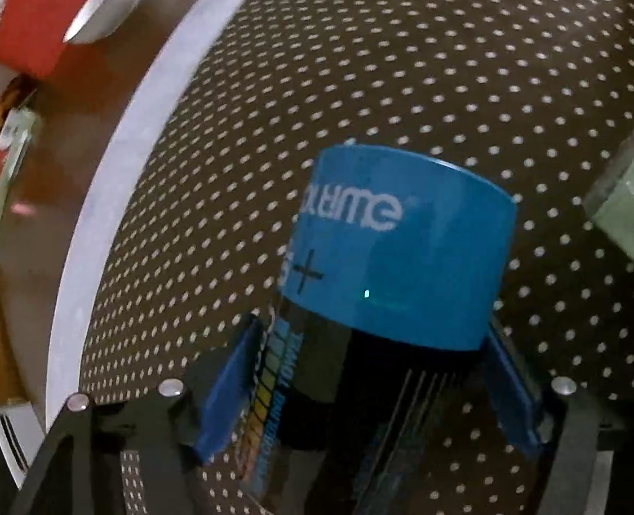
Measure the spot at pixel (255, 328) to the spot at pixel (295, 110), straight line. I need it in cm. 14.0
How do the spot at pixel (258, 289) and the spot at pixel (255, 328) compare, which is closer to the camera? spot at pixel (255, 328)
Which is the far one, the spot at pixel (513, 187) or the spot at pixel (295, 110)? spot at pixel (295, 110)
Looking at this photo, what's the depth of the spot at pixel (621, 393) (cm)? 10.1
the depth at the spot at pixel (160, 333) (cm)? 21.7
Is the spot at pixel (301, 89) at less than 10cm from the camera? Nope
